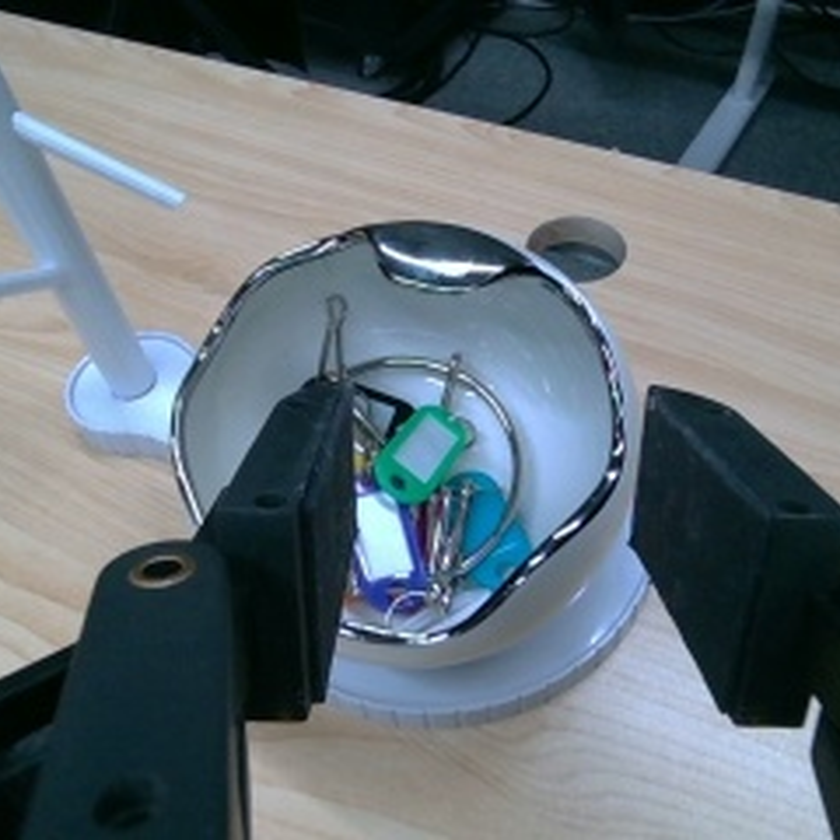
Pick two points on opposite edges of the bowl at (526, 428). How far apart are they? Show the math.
Actual size: about 13.5 cm
Edges: (251, 276), (583, 592)
Size in the image = sqrt((583 - 251)^2 + (592 - 276)^2) = 458 px
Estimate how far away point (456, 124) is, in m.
0.452
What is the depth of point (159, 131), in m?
0.471
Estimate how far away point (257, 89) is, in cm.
49.0
